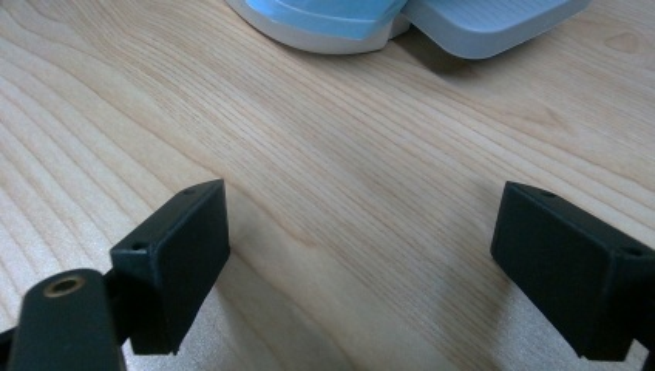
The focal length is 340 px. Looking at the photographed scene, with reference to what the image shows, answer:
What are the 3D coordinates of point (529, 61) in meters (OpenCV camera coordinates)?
(0.083, -0.051, 0.138)

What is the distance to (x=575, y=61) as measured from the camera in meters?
0.137

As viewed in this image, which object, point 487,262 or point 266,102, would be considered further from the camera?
point 266,102

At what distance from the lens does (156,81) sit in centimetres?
13.3

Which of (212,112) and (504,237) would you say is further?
(212,112)

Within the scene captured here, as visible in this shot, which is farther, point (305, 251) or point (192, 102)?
point (192, 102)

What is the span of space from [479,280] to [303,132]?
0.245 feet

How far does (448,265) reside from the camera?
0.324 ft

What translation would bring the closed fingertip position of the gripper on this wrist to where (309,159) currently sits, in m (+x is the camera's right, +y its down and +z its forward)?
(-0.015, -0.015, 0.004)

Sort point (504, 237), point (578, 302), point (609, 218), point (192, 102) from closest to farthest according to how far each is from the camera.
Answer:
point (578, 302), point (504, 237), point (609, 218), point (192, 102)

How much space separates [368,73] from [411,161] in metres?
0.043

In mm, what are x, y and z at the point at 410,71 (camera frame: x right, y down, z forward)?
(34, -46, 135)

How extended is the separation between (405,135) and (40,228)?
123 millimetres

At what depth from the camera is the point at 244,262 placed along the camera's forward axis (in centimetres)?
10.0

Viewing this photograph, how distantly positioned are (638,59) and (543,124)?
0.059 metres

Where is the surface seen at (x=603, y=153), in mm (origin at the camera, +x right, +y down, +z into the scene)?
(97, -11, 116)

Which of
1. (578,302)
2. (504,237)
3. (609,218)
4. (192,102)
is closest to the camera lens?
(578,302)

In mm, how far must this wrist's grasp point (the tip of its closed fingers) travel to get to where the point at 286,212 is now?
22

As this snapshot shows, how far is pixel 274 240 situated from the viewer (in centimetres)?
10.3

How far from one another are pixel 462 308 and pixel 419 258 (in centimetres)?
1.7

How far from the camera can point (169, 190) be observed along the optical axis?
0.111 meters

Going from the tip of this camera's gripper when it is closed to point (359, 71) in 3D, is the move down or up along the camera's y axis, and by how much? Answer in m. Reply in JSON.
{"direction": "up", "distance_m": 0.052}

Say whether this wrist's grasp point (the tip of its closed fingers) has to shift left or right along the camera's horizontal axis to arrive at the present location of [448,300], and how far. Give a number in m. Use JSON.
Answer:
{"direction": "right", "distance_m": 0.025}

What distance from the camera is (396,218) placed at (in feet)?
0.347

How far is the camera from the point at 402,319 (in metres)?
0.092

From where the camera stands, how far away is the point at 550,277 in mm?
70

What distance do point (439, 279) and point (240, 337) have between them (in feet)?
0.190
